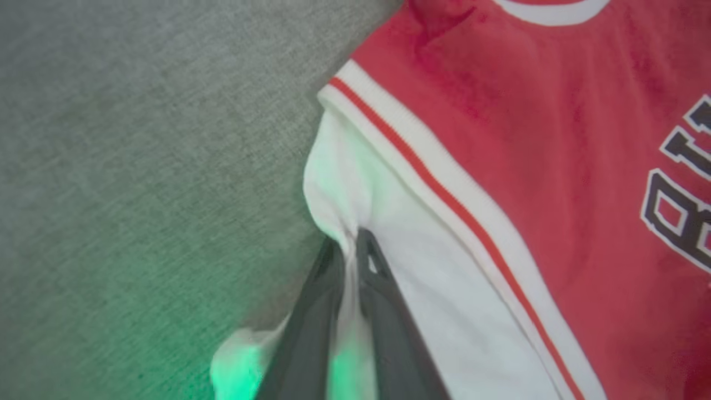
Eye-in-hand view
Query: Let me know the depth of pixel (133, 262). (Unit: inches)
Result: 3.1 in
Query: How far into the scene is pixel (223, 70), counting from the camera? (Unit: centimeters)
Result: 8.7 cm
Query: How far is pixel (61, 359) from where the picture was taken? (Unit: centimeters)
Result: 7.5 cm
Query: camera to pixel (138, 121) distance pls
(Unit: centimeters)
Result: 8.1 cm
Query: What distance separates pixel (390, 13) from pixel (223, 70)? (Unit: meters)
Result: 0.066 m
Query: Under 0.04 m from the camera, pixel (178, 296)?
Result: No
